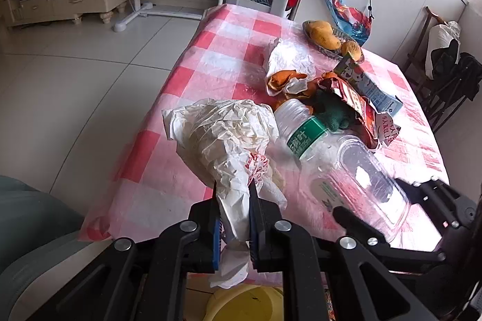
Query: How wide is the green label, so I know how far to open the claw?
A: 4.6 centimeters B: 2.9 centimeters C: 7.3 centimeters D: 1.8 centimeters
Result: D: 1.8 centimeters
Query: Pick the farther one: the pink checked table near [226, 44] or the crumpled white plastic bag.
A: the pink checked table B: the crumpled white plastic bag
Result: A: the pink checked table
